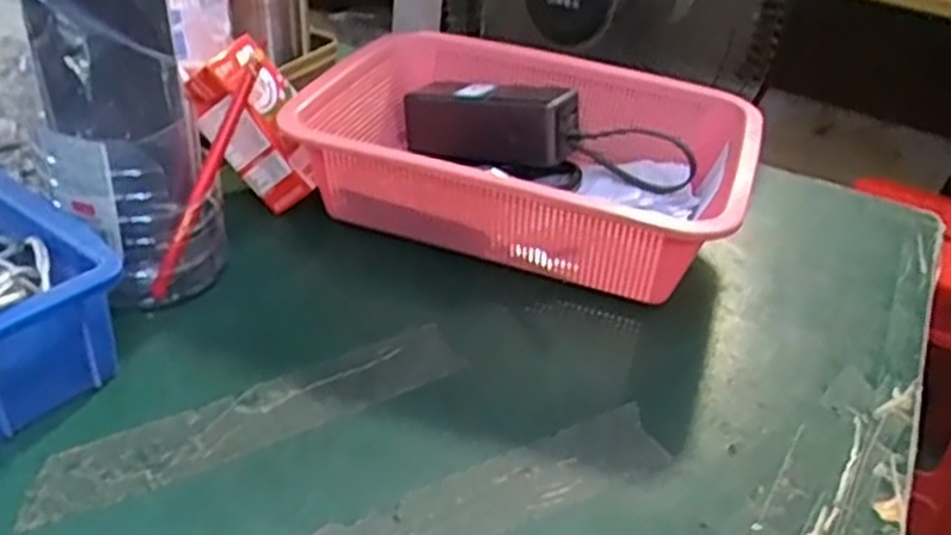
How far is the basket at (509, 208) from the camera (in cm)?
61.6
